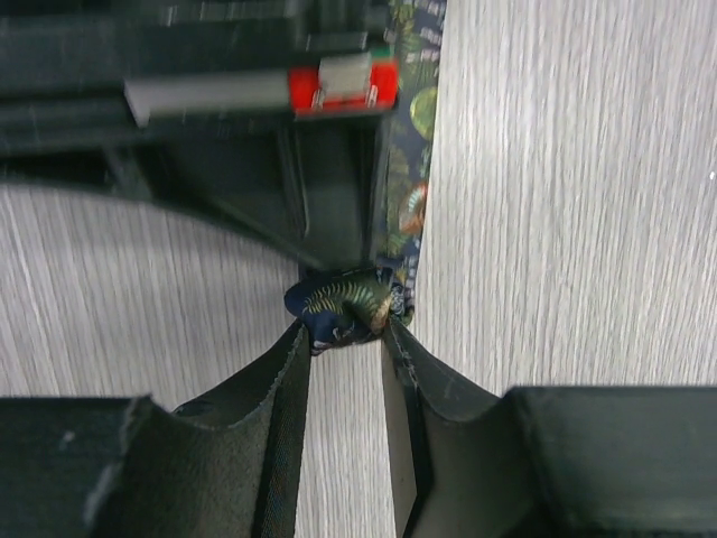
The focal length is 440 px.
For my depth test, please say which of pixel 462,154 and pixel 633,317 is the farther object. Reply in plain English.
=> Pixel 633,317 sits farther back.
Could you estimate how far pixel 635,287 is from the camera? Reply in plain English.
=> The camera is 0.19 metres from pixel 635,287.
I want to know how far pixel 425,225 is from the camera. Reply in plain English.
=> It's about 0.17 metres away.
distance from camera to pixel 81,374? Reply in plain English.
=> Somewhere near 0.18 metres.
